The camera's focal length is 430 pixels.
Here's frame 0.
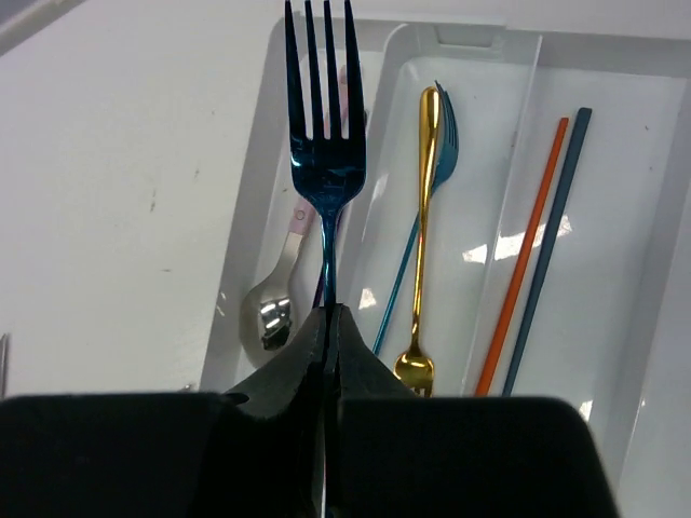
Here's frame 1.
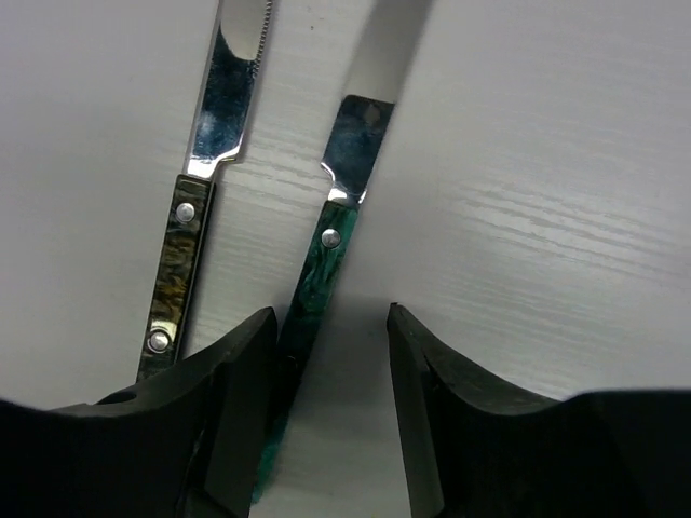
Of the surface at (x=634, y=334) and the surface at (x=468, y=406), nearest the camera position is the surface at (x=468, y=406).
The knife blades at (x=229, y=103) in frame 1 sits 13.9 cm from the camera.
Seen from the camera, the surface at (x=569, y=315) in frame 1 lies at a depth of 14.5 cm.
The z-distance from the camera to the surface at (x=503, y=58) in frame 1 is 13.6 cm.
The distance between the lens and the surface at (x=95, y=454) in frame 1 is 4.9 cm.
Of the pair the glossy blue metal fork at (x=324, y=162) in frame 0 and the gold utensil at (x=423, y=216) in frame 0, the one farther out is the gold utensil.
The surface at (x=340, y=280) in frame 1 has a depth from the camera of 14.7 cm.
